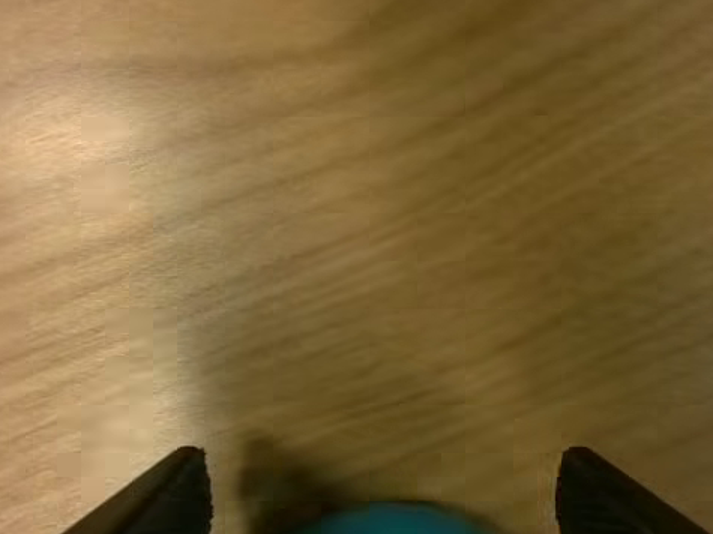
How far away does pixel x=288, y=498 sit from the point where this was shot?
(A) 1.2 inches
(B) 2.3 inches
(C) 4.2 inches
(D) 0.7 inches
(C) 4.2 inches
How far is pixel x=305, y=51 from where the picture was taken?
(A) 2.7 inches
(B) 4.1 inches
(B) 4.1 inches
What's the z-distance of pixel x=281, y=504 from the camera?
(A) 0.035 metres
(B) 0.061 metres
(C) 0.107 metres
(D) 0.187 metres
(C) 0.107 metres
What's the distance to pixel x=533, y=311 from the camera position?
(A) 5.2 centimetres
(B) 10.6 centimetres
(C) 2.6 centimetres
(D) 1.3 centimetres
(B) 10.6 centimetres
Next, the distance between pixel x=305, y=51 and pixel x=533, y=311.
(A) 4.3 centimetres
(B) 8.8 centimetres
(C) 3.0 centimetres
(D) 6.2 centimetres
(D) 6.2 centimetres
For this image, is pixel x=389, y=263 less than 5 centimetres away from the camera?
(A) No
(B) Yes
(A) No
